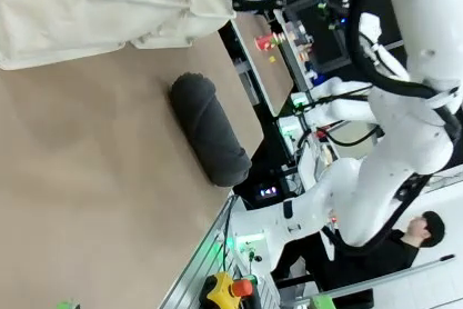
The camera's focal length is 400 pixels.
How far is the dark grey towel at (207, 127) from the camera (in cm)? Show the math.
True size ≈ 20.9 cm
Edge pixels: (183, 76), (235, 184)
Size in pixels = √((235 − 183)² + (184 − 76)²) = 120 px
Depth = focal length × true size / size in pixels = 400 × 20.9 / 120 = 69.7 cm
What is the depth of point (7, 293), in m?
0.304
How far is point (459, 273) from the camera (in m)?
2.755
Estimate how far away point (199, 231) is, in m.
0.632
